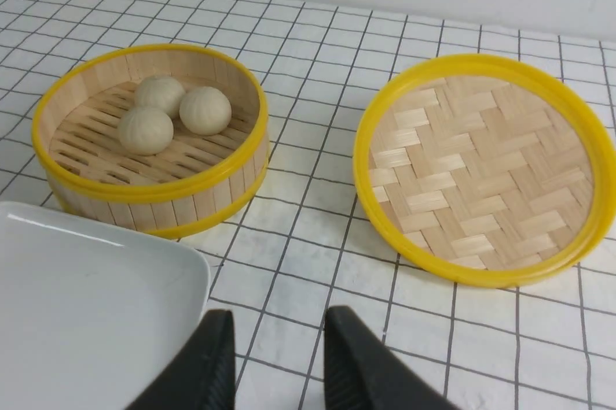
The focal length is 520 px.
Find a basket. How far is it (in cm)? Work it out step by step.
Pixel: (167, 194)
Endpoints: (33, 146), (267, 137)
Span in the image = √((267 − 33)² + (146 − 137)²) = 234 px
Actual span ≈ 21.1 cm
Distance from the camera = focal length × actual span ÷ span in the image = 520 × 21.1 ÷ 234 = 46.9 cm
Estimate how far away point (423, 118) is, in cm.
49.0
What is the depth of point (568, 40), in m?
0.651
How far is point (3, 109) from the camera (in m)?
0.610
